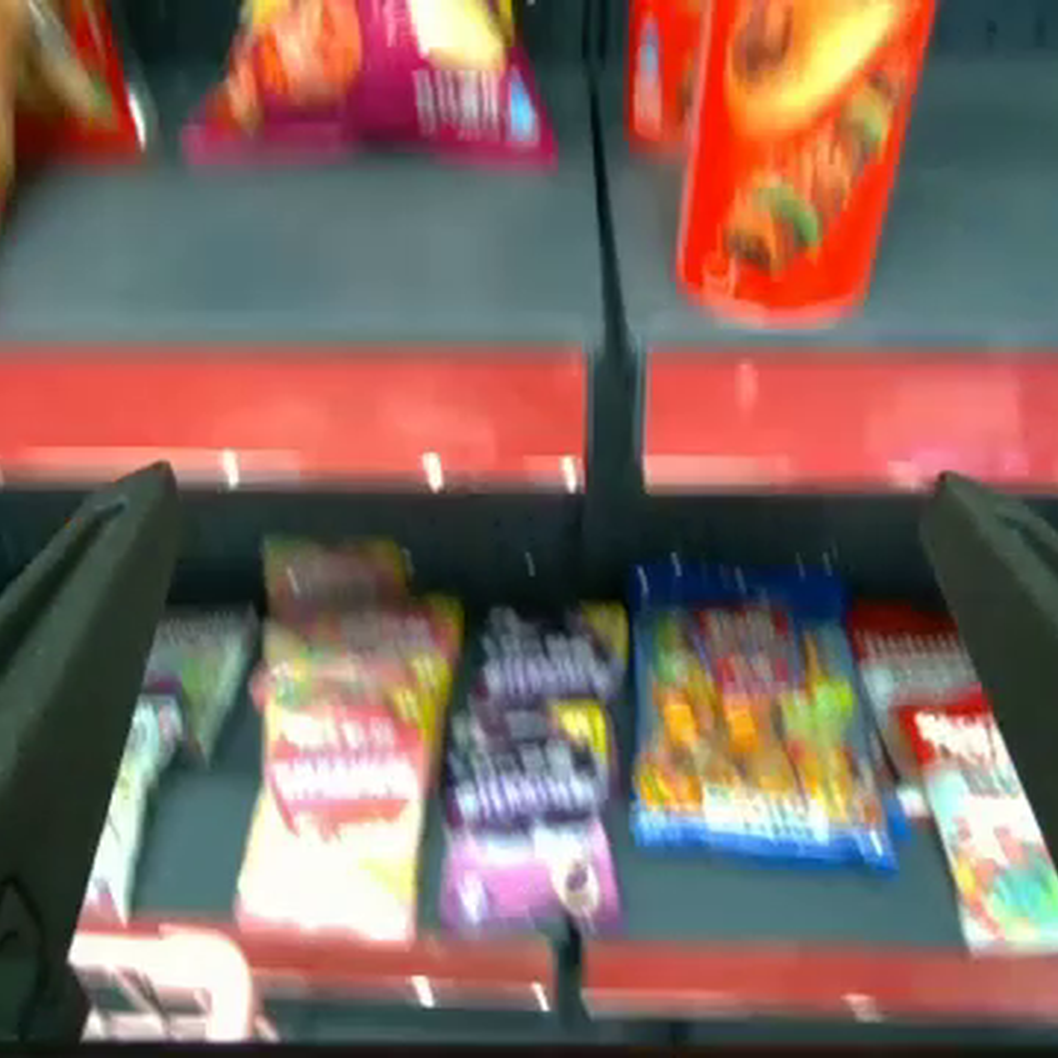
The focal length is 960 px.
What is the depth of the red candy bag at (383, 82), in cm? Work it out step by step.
Actual size ≈ 14.0 cm
Edges: (221, 82), (533, 82)
Apparent size = 533 − 221 = 312 px
Distance = focal length × actual size ÷ apparent size = 960 × 14.0 ÷ 312 = 43.1 cm
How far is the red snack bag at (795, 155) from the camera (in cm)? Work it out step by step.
Actual size ≈ 5.9 cm
Edges: (696, 143), (894, 168)
Apparent size = √((894 − 696)² + (168 − 143)²) = 200 px
Distance = focal length × actual size ÷ apparent size = 960 × 5.9 ÷ 200 = 28.3 cm
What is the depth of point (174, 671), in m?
0.73
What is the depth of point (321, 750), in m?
0.64
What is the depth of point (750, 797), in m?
0.61
